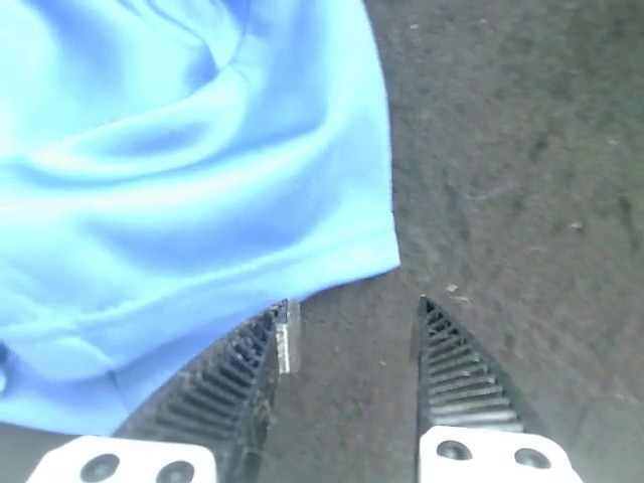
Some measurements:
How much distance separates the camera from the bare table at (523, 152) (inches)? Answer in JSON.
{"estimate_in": 6.3}
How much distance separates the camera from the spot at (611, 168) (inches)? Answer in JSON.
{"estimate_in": 6.3}
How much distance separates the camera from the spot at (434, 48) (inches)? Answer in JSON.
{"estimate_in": 6.1}
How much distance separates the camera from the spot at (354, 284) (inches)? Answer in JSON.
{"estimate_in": 6.6}
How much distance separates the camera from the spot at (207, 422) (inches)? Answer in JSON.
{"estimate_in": 3.4}
